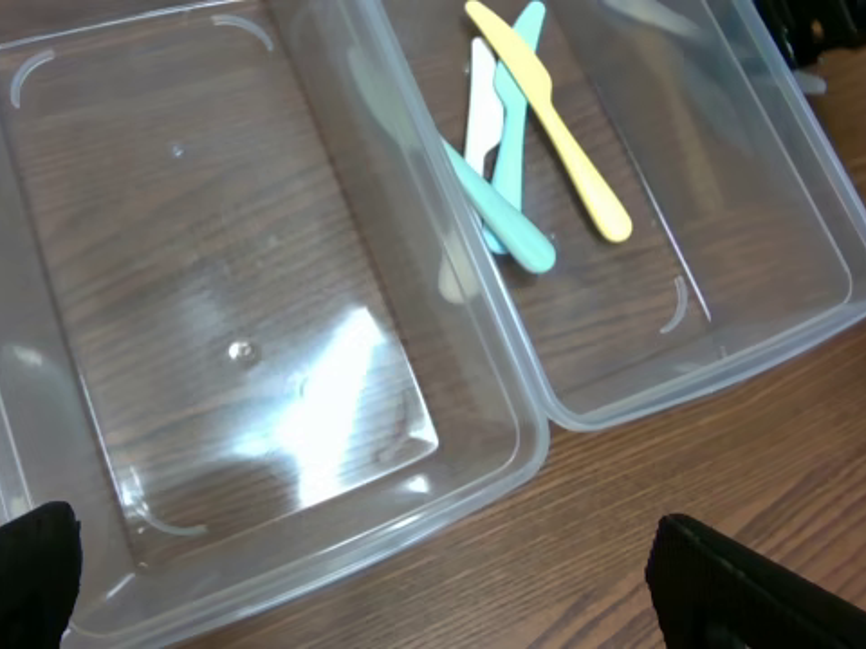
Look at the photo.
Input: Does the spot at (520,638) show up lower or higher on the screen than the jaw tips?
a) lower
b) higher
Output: a
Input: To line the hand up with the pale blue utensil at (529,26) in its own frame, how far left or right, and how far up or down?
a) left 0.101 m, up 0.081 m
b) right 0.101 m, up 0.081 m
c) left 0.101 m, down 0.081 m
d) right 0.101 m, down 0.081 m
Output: b
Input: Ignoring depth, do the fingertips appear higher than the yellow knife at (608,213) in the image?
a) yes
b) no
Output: b
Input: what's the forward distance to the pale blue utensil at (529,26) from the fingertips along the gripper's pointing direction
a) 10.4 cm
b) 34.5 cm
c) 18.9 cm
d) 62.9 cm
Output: b
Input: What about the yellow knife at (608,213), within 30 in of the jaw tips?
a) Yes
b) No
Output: a
